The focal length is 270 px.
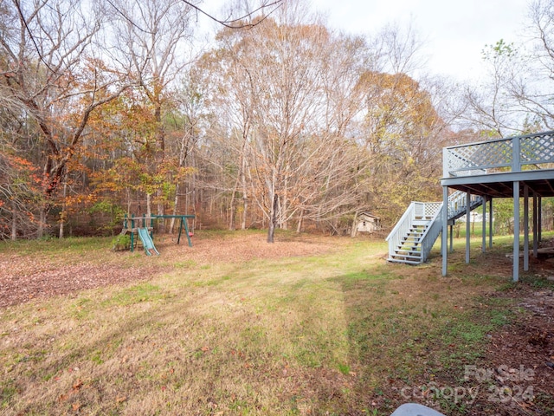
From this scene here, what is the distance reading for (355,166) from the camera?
51.2ft

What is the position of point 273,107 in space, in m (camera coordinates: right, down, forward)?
(-0.13, -4.49, 11.93)

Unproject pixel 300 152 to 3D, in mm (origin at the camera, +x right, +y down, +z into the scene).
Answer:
(1141, -2676, 12852)

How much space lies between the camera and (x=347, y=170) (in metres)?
15.0

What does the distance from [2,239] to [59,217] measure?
2307mm

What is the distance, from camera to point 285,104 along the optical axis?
11.6 meters

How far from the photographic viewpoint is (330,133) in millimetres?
12859

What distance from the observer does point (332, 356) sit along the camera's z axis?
3.22 metres

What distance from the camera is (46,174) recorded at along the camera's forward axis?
10867 mm

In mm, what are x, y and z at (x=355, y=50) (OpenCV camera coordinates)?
(4592, -9210, 15719)

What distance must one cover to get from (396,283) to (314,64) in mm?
10114

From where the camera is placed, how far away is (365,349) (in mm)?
3359

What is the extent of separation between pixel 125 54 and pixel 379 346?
1615 cm

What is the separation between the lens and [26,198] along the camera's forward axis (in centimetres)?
1044

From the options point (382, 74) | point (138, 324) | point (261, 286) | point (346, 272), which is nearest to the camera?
point (138, 324)

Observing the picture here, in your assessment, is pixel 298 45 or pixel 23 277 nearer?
pixel 23 277

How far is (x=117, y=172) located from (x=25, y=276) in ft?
25.1

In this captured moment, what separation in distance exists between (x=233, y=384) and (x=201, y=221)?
2220 cm

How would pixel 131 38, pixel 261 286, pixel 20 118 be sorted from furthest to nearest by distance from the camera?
pixel 131 38, pixel 20 118, pixel 261 286

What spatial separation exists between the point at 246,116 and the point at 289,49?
11.6 ft

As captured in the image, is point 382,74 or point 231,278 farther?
point 382,74

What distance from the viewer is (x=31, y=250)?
9219 millimetres

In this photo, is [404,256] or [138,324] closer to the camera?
[138,324]
